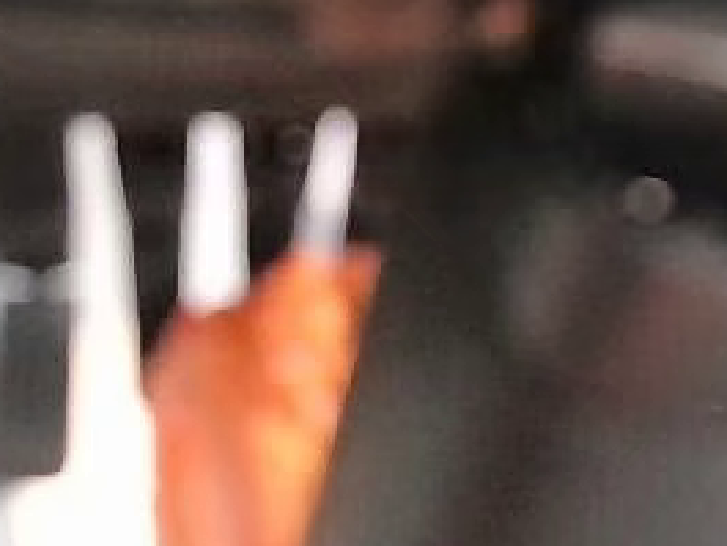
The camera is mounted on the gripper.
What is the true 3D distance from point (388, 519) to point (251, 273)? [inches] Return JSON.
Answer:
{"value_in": 3.8}
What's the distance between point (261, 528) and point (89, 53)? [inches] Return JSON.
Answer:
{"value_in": 3.4}
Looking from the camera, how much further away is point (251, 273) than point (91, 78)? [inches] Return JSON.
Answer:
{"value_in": 3.5}
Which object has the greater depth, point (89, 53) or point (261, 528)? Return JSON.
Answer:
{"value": "point (261, 528)"}
